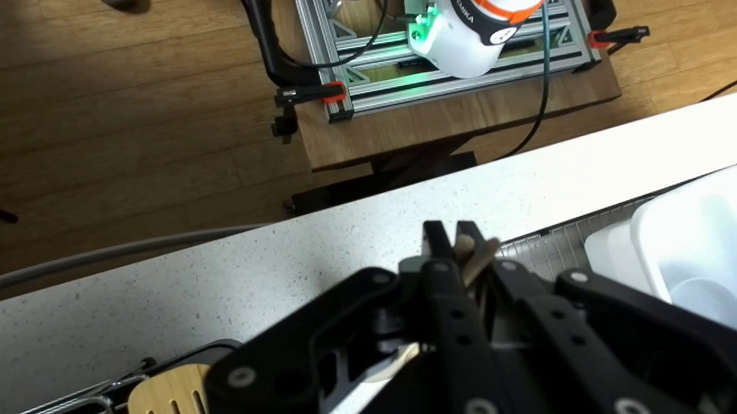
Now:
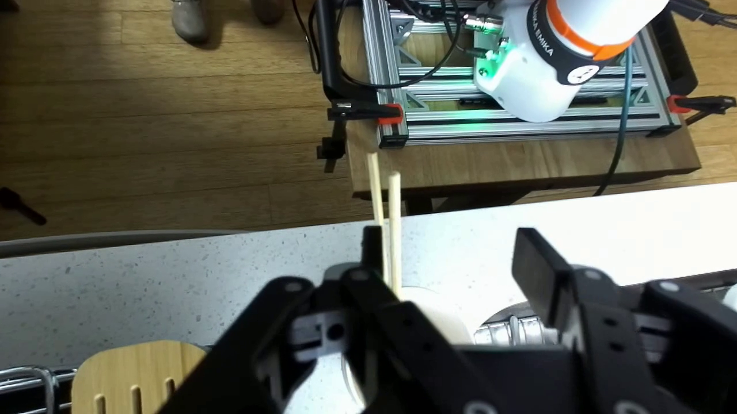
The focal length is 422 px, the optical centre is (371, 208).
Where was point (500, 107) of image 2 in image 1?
[435, 67]
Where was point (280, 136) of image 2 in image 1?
[233, 97]
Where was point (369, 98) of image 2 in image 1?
[312, 81]
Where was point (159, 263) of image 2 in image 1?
[154, 276]
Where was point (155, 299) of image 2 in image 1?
[158, 307]
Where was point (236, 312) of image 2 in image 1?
[228, 305]
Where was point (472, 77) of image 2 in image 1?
[406, 41]
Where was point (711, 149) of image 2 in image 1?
[651, 50]
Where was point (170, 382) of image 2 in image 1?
[195, 392]
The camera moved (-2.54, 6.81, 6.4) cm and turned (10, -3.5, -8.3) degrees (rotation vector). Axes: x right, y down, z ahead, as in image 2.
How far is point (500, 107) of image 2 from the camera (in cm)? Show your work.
Match in image 1: (435, 67)
Lens distortion: small
Corrected for the turn = (435, 67) rotated by (-10, 3.5, 8.3) degrees = (473, 156)
Parallax in y = 156 - 107 = 49 px
Pixels from centre = 156 - 208 = -52 px
Depth = (focal length × move down - pixels from centre × move ahead) / parallax = (422 × 6.81 - (-52) × 6.4) / 49 = (2873.82 - (-332.8)) / 49 = 3206.62 / 49 = 65.4 cm
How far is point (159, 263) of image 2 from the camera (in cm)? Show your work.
Match in image 1: (154, 276)
Lens distortion: small
Corrected for the turn = (154, 276) rotated by (-10, 3.5, 8.3) degrees = (165, 320)
Parallax in y = 320 - 263 = 57 px
Pixels from centre = 320 - 208 = 112 px
Depth = (focal length × move down - pixels from centre × move ahead) / parallax = (422 × 6.81 - 112 × 6.4) / 57 = (2873.82 - 716.8) / 57 = 2157.02 / 57 = 37.8 cm
